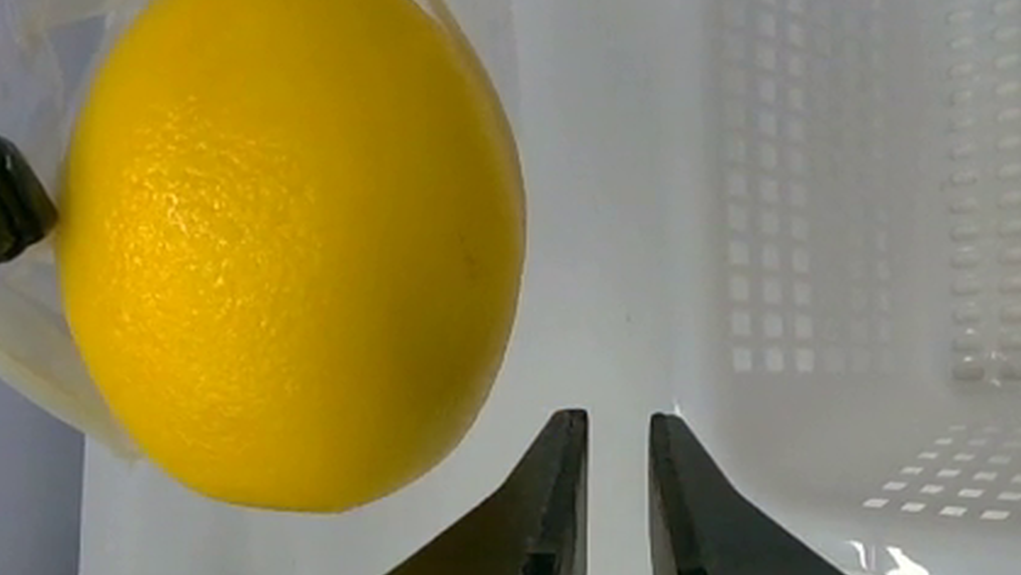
(1) Before the grasp: does the food at 288,235 fit within a 20 cm grip aperture?
Solution: yep
(2) Out of the food at 288,235 and the white perforated basket, which is closer in?
Solution: The food is closest.
